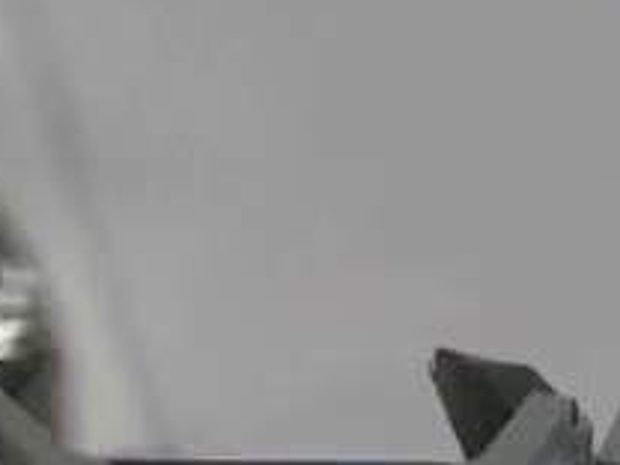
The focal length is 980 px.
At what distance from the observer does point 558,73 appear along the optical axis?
42.4 centimetres

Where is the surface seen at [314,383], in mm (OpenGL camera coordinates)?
(0, -82, -554)

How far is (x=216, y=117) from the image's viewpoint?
61.3 cm

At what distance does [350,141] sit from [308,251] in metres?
0.069

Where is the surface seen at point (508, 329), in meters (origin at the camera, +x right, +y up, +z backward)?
(0.086, -0.042, -0.453)

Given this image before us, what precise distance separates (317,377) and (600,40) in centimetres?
24.2

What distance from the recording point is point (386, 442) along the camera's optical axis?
0.515m

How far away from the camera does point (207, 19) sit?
2.030 ft

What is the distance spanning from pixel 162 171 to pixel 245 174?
0.093 metres

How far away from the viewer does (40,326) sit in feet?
1.291

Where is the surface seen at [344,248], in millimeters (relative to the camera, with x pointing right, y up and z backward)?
(16, -8, -530)

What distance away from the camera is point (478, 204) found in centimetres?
46.1

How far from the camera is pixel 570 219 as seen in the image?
42.5 centimetres

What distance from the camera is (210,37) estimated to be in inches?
24.27

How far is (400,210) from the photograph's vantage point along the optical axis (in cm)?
49.9
